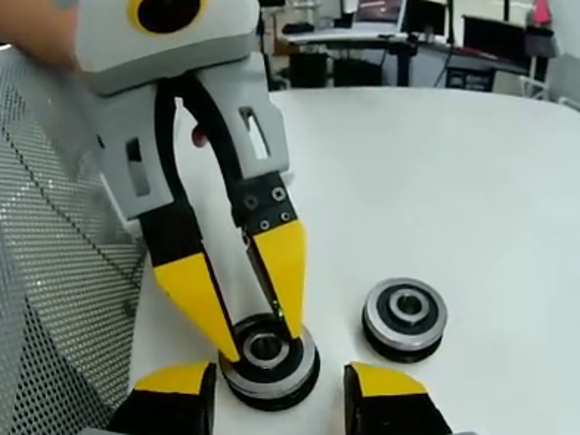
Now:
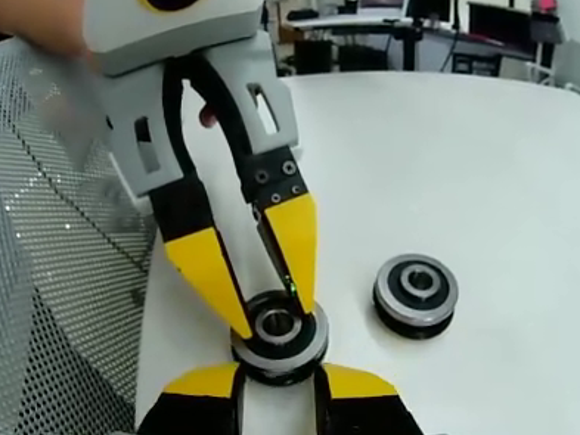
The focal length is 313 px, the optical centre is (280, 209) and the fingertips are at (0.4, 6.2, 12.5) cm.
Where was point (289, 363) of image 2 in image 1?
[277, 387]
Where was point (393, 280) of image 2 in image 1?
[382, 305]
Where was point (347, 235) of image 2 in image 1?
[337, 256]
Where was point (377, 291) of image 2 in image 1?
[365, 315]
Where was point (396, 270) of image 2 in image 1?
[385, 294]
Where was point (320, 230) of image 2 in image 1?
[309, 254]
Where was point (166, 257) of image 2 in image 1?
[155, 281]
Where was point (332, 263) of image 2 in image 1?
[322, 285]
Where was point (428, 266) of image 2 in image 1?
[417, 290]
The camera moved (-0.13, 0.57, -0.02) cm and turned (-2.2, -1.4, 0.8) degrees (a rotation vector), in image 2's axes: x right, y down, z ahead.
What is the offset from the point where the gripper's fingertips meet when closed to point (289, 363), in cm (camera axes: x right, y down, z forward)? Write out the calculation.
In image 1: (277, 387)
Lens distortion: too large to triangulate
Depth by eye ≈ 11.4 cm
Right of the camera ≈ 0.4 cm
Down from the camera ≈ 6.1 cm
From the fingertips = (right, down, depth) - fingertips = (0.4, 6.1, 11.4) - (0.4, 6.2, 12.5) = (0.0, -0.1, -1.1) cm
If I closed now, would that point be between the fingertips? yes
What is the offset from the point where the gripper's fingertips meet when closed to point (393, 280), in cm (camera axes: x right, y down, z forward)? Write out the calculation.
In image 1: (382, 305)
Lens distortion: too large to triangulate
Depth by eye ≈ 14.1 cm
Right of the camera ≈ 5.4 cm
Down from the camera ≈ 3.4 cm
From the fingertips = (right, down, depth) - fingertips = (5.4, 3.4, 14.1) - (0.4, 6.2, 12.5) = (5.0, -2.8, 1.6) cm
If I closed now, would that point be between the fingertips? no
